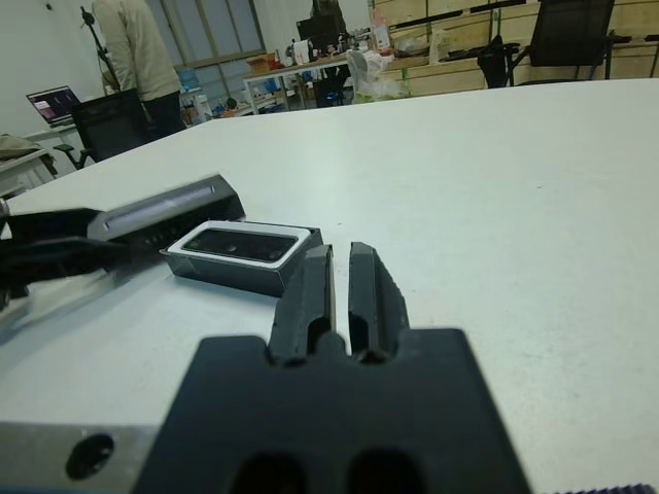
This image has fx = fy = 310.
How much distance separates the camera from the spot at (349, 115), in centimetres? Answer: 59.2 cm
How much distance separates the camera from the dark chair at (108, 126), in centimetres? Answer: 177.5 cm
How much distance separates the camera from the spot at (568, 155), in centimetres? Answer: 27.4 cm
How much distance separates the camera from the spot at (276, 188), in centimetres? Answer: 33.8 cm
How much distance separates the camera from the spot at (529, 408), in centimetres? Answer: 10.5 cm
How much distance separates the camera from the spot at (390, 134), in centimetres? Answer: 43.8 cm
